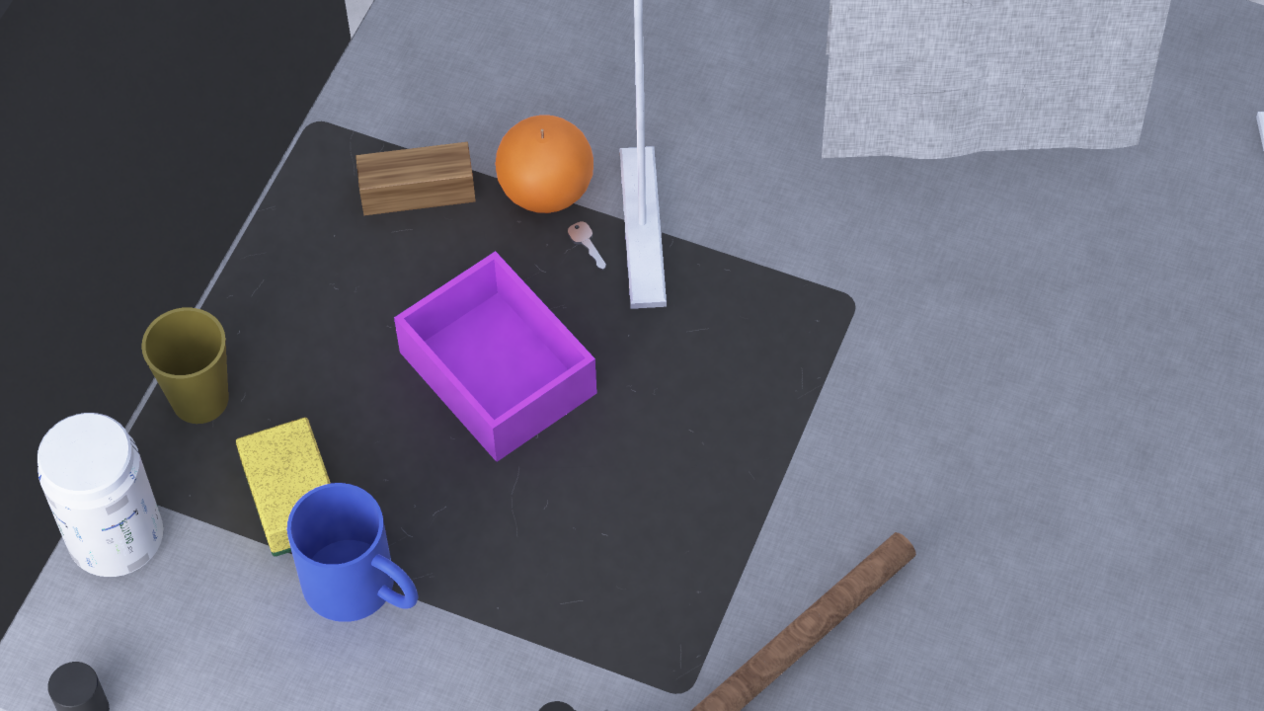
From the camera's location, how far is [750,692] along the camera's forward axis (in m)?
2.09

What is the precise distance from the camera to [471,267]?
225.3cm

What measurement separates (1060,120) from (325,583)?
27.49 inches

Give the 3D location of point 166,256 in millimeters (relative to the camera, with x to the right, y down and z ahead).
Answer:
(-477, -102, 2801)

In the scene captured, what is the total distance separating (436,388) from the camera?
7.358ft

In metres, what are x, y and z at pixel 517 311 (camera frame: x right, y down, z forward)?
(-0.095, -0.037, 2.283)

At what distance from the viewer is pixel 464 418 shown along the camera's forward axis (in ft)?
7.30

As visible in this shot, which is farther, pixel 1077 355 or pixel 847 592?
pixel 1077 355

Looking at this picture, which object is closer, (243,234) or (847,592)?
(847,592)

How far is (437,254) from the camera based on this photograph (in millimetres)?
2325

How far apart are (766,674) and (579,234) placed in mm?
446

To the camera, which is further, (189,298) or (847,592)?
(189,298)

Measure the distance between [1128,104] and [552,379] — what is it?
1.702 ft

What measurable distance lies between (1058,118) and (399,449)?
1.964ft

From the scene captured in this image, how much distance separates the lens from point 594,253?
2.32m

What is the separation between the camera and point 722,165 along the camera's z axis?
7.775 ft

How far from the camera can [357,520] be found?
7.047ft

